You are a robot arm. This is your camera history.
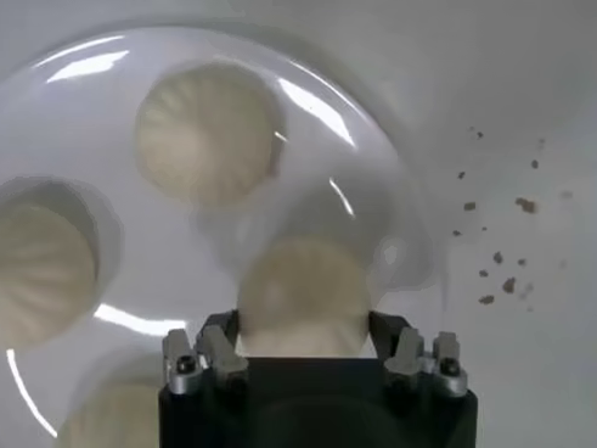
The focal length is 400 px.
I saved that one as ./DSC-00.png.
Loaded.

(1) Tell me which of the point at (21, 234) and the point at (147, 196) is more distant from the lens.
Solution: point at (147, 196)
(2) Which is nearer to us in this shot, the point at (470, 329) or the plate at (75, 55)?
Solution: plate at (75, 55)
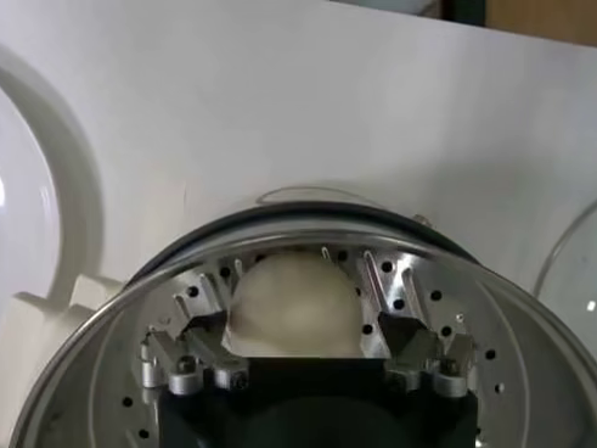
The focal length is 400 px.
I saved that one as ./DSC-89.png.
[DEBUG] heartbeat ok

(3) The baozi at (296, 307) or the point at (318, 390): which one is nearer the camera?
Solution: point at (318, 390)
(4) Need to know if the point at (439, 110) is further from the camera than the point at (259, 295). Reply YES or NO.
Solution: YES
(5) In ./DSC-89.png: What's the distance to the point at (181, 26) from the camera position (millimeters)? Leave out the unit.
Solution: 342
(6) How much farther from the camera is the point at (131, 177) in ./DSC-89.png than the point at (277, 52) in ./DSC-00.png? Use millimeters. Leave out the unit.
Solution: 124
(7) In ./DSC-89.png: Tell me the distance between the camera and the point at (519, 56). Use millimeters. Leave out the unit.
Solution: 361
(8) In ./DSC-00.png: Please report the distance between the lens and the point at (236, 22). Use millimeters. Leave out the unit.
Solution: 263
